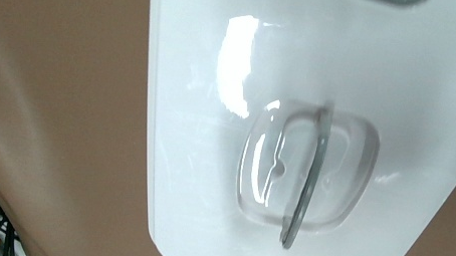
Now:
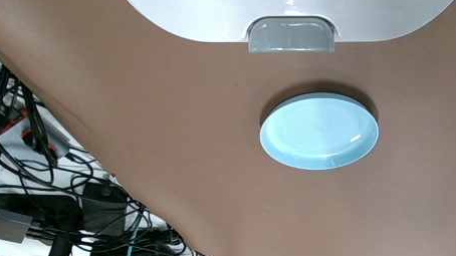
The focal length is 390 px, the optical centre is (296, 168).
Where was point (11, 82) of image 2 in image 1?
out of view
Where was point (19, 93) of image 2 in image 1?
[2, 228]
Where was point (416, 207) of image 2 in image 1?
out of view
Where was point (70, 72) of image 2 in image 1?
[60, 225]
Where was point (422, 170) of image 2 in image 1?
out of view
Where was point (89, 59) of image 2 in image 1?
[83, 220]
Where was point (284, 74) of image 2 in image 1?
out of view
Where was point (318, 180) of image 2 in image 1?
out of view
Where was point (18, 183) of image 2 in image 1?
out of view
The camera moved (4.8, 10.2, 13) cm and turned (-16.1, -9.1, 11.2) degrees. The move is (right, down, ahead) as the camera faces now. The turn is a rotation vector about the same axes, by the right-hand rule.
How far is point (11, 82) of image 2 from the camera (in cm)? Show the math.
Same point in image 1: out of view, so can't triangulate
Depth ≈ 54.7 cm
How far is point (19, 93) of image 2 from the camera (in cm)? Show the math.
Same point in image 1: (2, 228)
Lens distortion: small
With the camera's turn undone = (2, 228) rotated by (16.1, 9.1, -11.2) degrees = (99, 162)
Disparity in x = 99 - 19 = 80 px
Pixels from centre = 99 - 296 = -197 px
Depth = (focal length × move right - pixels from centre × move ahead) / disparity = (390 × 4.8 - (-197) × 13) / 80 = (1872 - (-2561)) / 80 = 4433 / 80 = 55.4 cm
